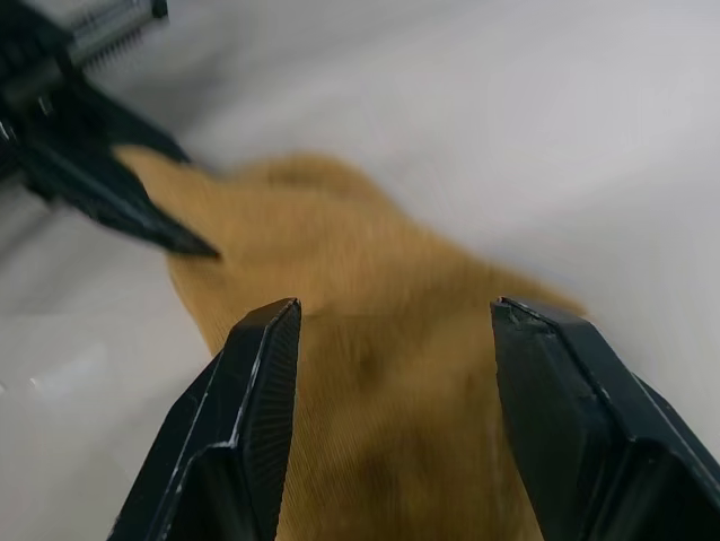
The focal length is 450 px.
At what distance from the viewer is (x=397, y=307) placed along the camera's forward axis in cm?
12.1

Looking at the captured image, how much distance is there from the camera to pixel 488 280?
0.125m

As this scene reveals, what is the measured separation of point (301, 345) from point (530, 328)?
0.193 ft

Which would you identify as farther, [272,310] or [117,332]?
[117,332]

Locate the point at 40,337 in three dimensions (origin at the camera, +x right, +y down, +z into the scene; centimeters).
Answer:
(-10.5, 2.2, 14.3)

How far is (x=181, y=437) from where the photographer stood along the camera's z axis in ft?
0.198

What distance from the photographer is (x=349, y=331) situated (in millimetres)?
117

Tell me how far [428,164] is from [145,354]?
4.59 inches

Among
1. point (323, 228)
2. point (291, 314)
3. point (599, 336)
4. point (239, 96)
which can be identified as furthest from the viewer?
point (239, 96)

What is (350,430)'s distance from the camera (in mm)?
105

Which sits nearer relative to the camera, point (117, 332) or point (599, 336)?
point (599, 336)

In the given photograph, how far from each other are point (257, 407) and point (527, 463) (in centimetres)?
4.7

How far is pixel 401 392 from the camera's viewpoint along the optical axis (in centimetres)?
11.0

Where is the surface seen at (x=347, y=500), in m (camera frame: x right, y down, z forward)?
(-0.003, 0.049, 0.095)

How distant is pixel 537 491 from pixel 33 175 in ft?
0.528

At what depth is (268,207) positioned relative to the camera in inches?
5.22

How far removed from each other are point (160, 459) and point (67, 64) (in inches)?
5.64

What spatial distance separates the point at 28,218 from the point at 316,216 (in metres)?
0.117

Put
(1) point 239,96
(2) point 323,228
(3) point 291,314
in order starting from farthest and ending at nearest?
(1) point 239,96, (2) point 323,228, (3) point 291,314

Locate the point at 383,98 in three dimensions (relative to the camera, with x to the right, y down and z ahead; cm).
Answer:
(1.0, -7.3, 18.9)

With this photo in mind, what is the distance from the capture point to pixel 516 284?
12.4 centimetres

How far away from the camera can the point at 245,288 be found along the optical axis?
12.5 cm

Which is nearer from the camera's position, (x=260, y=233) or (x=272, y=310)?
(x=272, y=310)
